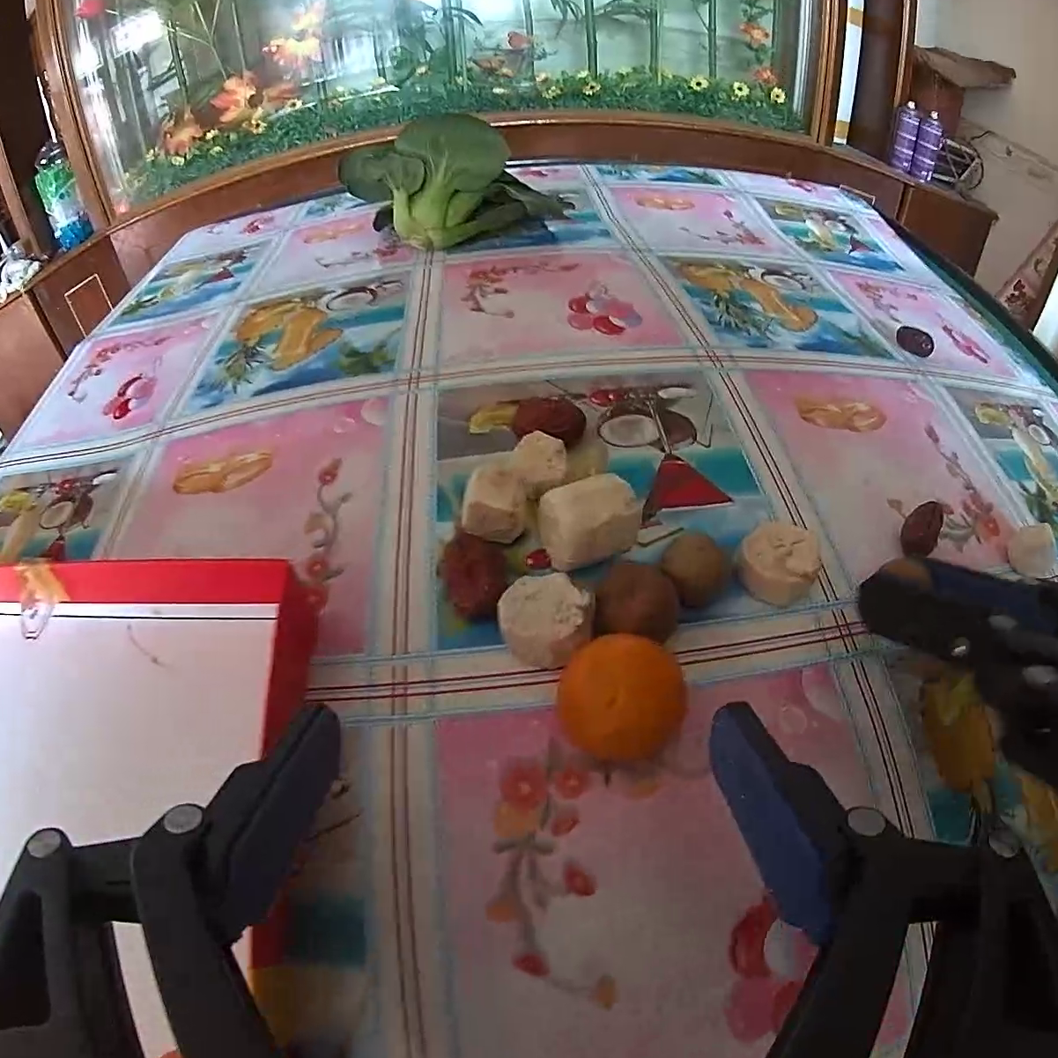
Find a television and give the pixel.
can't see any television

Along the viewing direction, how far away is the orange at 622,697?
about 12.1 centimeters

Is there a leafy green vegetable in view? Yes or no?
yes

